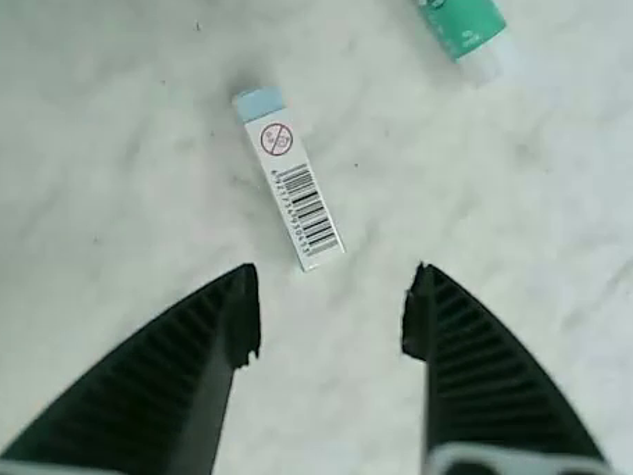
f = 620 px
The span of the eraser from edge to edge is 0.6 in.
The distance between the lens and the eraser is 7.8 in.
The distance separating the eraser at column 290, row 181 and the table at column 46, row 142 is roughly 3.1 in.
